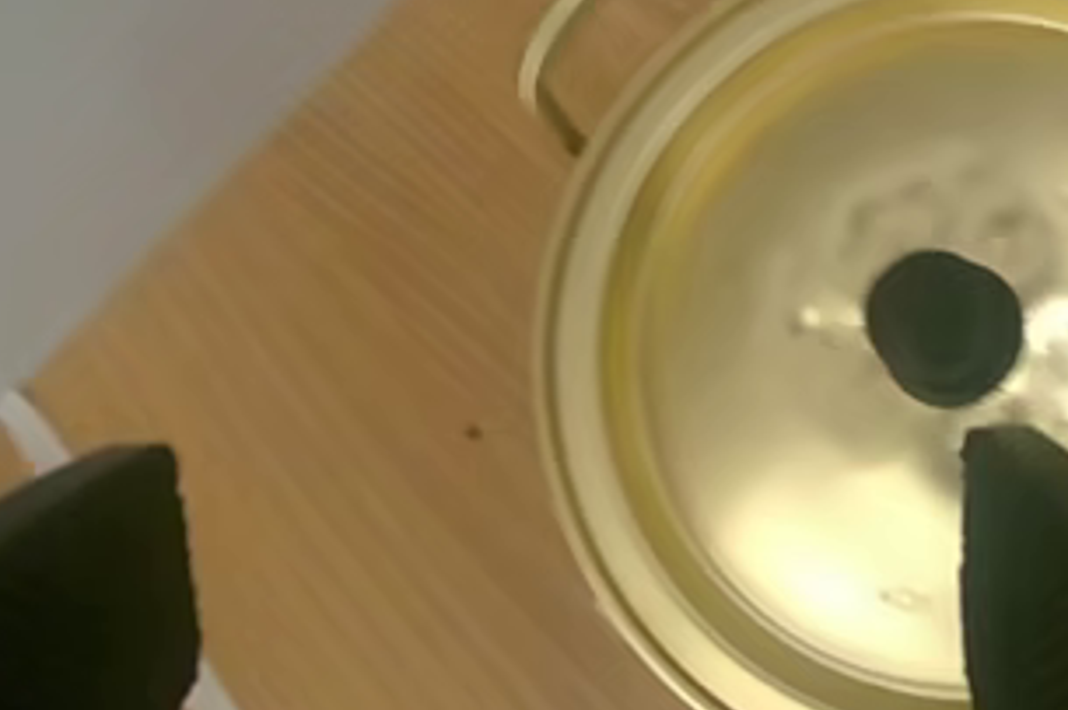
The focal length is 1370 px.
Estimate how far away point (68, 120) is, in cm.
35.1
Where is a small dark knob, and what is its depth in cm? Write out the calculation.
Location: (943, 320)
Endpoints: (892, 377), (996, 273)
Span in the image = √((996 − 892)² + (377 − 273)²) = 147 px
True span ≈ 2.6 cm
Depth = focal length × true span / span in the image = 1370 × 2.6 / 147 = 24.2 cm
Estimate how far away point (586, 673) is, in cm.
33.9
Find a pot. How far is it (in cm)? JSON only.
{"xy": [1045, 110], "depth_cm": 26.8}
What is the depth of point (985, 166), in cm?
26.6
